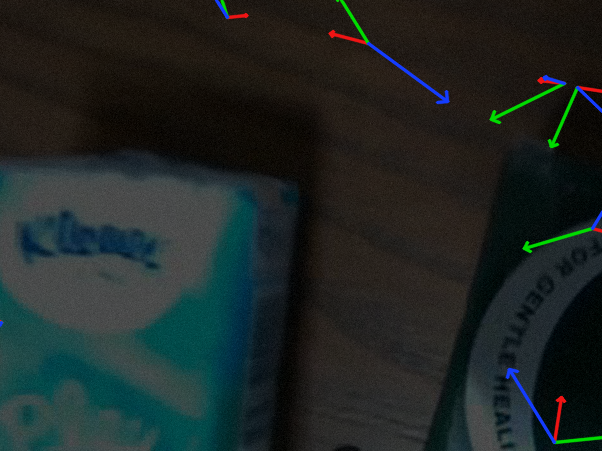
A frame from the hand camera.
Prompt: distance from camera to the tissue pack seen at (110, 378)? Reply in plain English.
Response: From where the picture was taken, the tissue pack seen at (110, 378) is about 144 mm away.

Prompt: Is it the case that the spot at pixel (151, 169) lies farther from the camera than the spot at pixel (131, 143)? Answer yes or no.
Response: no

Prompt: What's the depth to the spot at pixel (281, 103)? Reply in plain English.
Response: The spot at pixel (281, 103) lies at roughly 164 mm from the camera.

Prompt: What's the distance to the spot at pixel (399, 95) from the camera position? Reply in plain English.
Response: The estimated depth of the spot at pixel (399, 95) from the camera is 155 mm.

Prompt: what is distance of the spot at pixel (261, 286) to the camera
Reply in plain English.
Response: The camera sees the spot at pixel (261, 286) at a depth of 146 mm.

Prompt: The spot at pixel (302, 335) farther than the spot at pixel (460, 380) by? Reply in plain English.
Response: The range offset of the spot at pixel (302, 335) beyond the spot at pixel (460, 380) is 38 mm.

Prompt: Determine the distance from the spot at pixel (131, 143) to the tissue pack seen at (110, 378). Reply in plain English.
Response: The Euclidean distance from the spot at pixel (131, 143) to the tissue pack seen at (110, 378) measures 53 mm.

